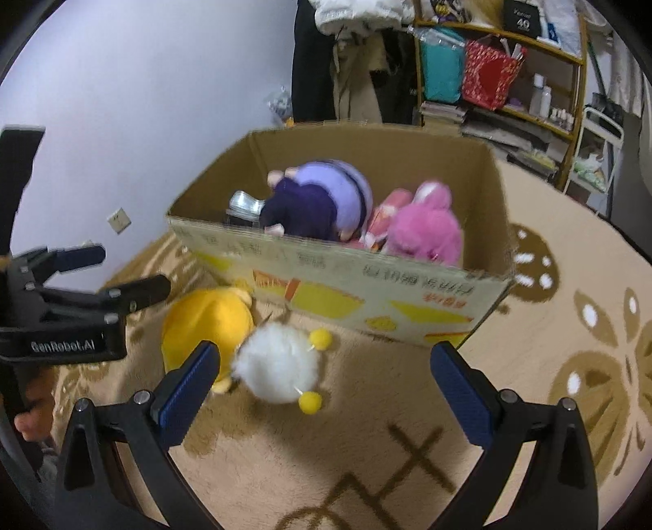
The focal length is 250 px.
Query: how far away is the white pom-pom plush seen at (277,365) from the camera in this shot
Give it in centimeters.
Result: 15.6 centimeters
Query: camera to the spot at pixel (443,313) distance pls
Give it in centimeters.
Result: 13.5 centimeters
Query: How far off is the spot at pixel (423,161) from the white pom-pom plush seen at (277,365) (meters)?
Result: 0.208 meters
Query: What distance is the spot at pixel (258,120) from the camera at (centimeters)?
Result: 102.7 centimeters
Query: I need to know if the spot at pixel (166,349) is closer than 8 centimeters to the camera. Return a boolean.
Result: false
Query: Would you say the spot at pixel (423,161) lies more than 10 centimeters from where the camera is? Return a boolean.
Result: true
